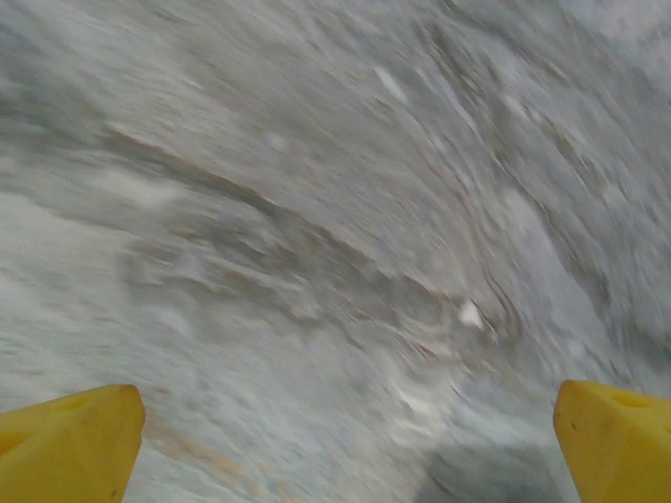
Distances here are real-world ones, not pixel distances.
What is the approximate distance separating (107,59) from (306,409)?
203 millimetres

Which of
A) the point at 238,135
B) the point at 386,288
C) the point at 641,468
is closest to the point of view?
the point at 641,468

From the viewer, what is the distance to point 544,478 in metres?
0.299

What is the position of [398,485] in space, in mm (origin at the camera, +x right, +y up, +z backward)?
(33, -134, -234)

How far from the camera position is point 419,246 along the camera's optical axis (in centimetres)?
28.4

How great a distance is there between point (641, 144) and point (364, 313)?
0.510 metres

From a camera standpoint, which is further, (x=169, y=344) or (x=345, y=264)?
(x=345, y=264)

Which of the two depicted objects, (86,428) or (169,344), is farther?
(169,344)

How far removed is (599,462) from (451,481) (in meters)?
0.201

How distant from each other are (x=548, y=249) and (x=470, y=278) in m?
0.113

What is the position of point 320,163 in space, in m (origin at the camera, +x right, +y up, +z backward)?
(-0.013, 0.054, -0.254)

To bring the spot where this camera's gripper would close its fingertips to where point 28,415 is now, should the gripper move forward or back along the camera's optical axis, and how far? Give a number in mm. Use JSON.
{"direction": "back", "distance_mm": 18}

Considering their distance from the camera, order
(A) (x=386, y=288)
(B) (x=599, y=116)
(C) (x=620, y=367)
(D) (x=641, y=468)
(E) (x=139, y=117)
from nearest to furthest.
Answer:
1. (D) (x=641, y=468)
2. (E) (x=139, y=117)
3. (A) (x=386, y=288)
4. (C) (x=620, y=367)
5. (B) (x=599, y=116)

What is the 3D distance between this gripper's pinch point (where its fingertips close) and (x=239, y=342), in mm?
123

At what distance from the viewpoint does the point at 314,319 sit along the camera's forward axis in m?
0.229

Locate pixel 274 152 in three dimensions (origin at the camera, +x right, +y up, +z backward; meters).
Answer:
(-0.039, 0.058, -0.239)

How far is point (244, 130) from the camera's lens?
0.232m

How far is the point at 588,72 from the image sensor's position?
0.497 metres

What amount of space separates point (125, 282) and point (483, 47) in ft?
1.209

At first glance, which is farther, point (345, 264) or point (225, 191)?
point (345, 264)

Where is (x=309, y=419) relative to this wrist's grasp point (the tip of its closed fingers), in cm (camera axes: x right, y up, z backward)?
(-1.7, -5.3, -12.2)

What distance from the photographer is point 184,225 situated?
0.665 feet

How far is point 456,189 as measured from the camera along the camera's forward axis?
0.318 meters

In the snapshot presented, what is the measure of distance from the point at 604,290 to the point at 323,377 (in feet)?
1.066

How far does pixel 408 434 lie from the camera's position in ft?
0.804

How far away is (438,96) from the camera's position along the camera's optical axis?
0.331 m

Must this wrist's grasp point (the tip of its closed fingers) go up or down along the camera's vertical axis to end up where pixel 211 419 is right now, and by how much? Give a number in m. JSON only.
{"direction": "down", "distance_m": 0.043}
